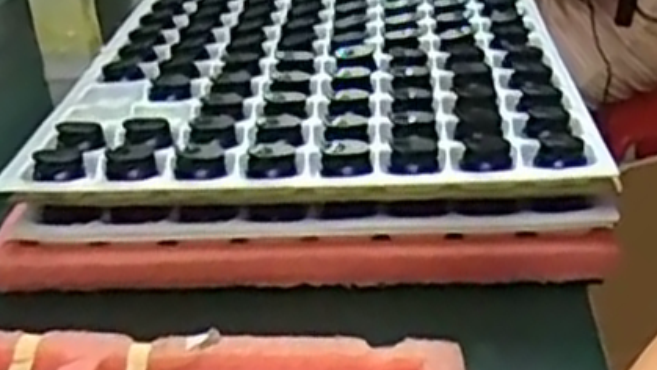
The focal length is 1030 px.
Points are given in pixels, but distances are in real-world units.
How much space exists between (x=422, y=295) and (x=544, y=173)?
0.10 meters

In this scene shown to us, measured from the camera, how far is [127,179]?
1.987 feet

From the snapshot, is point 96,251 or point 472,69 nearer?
point 96,251

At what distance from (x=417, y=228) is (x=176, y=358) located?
0.17 metres

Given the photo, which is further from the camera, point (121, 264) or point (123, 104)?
point (123, 104)

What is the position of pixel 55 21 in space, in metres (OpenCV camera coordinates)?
(-0.216, -0.130, 0.826)

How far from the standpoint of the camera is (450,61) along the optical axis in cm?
74.4

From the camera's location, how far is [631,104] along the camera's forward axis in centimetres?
159.9

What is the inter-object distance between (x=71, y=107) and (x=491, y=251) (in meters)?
0.31

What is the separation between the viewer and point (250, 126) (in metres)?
0.66

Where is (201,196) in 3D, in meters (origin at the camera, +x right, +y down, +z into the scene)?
(-0.074, 0.007, 0.599)

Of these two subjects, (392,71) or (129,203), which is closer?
(129,203)

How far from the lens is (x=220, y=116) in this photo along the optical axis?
0.68 metres

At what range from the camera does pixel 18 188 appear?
1.994ft

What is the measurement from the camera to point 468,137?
625 mm

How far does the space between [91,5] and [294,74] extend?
0.683 feet

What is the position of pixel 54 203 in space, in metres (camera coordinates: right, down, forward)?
(-0.161, 0.011, 0.609)

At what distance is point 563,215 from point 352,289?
13.1 centimetres

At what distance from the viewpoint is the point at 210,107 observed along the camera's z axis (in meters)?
0.69

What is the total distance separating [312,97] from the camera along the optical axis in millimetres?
706

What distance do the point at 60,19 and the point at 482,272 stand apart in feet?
1.37
